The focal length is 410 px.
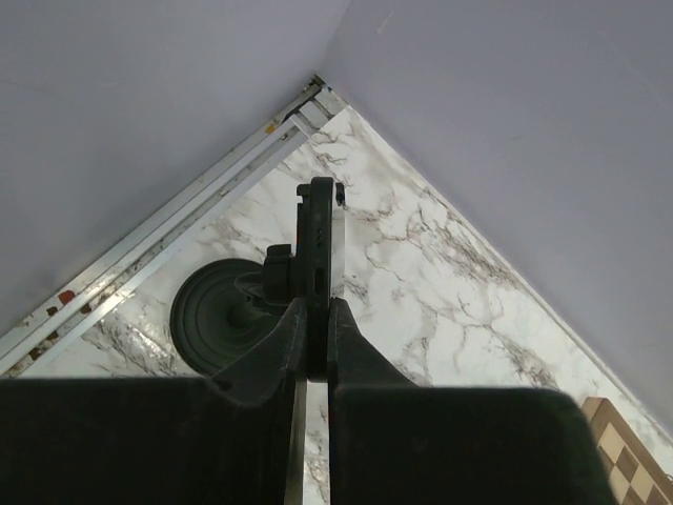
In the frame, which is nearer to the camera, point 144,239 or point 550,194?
point 144,239

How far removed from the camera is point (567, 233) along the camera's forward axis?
0.450 m

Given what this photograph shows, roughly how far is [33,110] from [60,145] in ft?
0.113

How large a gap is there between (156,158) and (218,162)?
0.416 ft

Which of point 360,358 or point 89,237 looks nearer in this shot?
point 360,358

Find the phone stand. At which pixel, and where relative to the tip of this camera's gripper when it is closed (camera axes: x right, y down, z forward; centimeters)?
(216,316), offset (-10.3, 3.3, 21.4)

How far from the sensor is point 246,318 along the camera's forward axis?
370 millimetres

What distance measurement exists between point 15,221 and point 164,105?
0.367 feet

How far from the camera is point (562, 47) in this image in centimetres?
32.6

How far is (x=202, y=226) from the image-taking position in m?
0.400

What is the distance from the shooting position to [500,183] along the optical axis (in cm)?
46.1

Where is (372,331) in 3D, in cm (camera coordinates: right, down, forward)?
(3.5, 7.8, 43.5)

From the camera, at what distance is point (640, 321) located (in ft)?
1.548

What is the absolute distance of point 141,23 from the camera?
0.634 ft

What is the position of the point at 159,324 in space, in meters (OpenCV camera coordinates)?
(-0.159, 0.059, 0.361)

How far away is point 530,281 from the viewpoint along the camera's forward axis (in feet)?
1.761

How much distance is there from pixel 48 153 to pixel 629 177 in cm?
43.9

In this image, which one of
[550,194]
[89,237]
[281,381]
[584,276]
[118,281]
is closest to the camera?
[281,381]
